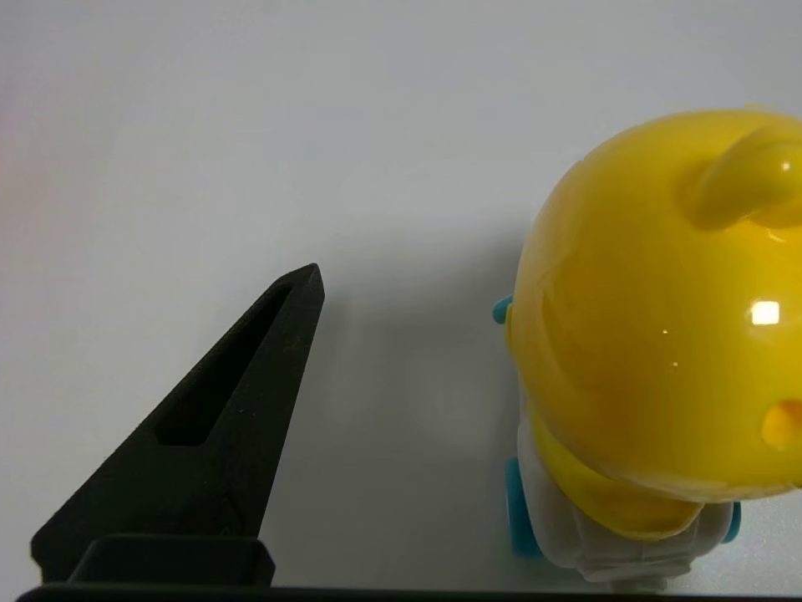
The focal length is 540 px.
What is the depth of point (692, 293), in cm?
6.4
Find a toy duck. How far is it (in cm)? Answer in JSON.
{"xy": [719, 317], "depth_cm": 6.3}
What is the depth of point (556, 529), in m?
0.120
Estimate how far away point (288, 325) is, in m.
0.100
